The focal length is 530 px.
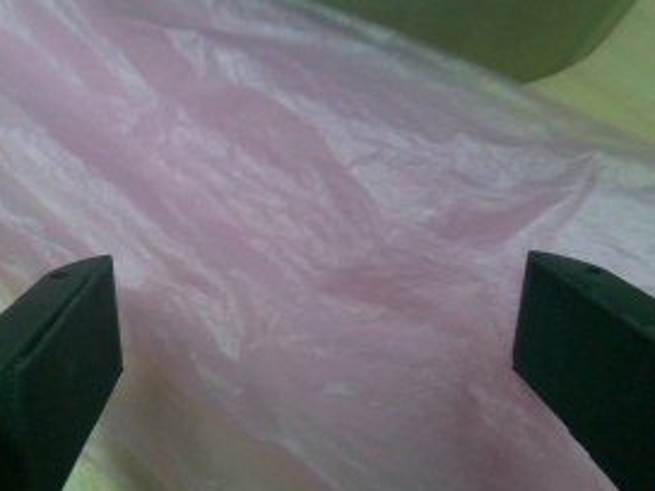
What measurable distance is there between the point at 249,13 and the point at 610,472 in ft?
0.47

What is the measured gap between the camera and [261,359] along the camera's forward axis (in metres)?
0.11

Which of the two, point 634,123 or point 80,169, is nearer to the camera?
point 80,169

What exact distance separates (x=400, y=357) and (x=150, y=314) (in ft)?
0.18

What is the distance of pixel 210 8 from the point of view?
0.16 meters

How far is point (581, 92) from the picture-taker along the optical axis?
166 millimetres

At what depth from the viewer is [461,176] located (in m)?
0.14

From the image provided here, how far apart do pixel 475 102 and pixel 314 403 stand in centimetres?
9.6

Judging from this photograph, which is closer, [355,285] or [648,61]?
[355,285]

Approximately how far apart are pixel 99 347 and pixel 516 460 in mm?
82

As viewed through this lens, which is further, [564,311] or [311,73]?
[311,73]

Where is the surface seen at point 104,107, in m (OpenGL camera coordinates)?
(-0.062, 0.039, -0.140)

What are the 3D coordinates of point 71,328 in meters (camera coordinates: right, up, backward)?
(-0.035, -0.011, -0.068)

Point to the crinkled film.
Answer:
(304, 234)

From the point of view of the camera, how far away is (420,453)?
10.5 centimetres

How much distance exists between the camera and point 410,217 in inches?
5.25

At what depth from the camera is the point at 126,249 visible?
120 millimetres

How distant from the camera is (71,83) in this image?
14.3 cm
